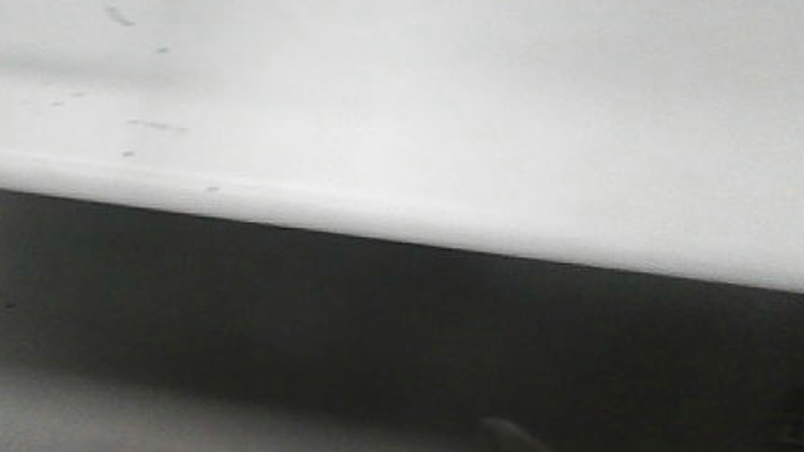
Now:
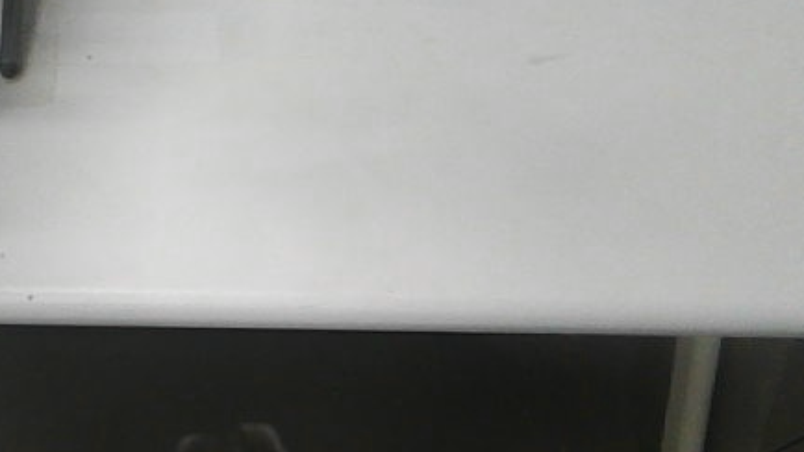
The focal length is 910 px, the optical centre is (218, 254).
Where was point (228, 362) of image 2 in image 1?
hidden
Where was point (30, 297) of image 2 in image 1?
[217, 189]
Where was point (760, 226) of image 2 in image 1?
out of view
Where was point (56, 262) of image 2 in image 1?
[252, 147]
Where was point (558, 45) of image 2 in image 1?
out of view
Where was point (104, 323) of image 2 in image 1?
[305, 231]
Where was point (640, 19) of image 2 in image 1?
out of view
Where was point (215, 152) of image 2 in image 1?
[477, 13]
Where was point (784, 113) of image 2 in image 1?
out of view
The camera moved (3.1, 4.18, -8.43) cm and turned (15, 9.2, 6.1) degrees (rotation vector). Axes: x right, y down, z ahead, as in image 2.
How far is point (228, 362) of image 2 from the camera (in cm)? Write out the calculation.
Match in image 1: hidden, so can't triangulate
Estimated depth ≈ 110.2 cm
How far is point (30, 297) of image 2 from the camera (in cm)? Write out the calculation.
Match in image 1: (217, 189)
Lens distortion: small
With the camera's turn undone = (217, 189) rotated by (-15, -9.2, -6.1) degrees = (74, 439)
Shift in y = 439 − 297 = 142 px
Pixels from centre = 439 − 254 = 185 px
Depth = (focal length × move down − pixels from centre × move ahead) ÷ shift = (910 × 4.18 − 185 × (-8.43)) ÷ 142 = (3803.8 − (-1559.55)) ÷ 142 = 5363.35 ÷ 142 = 37.8 cm
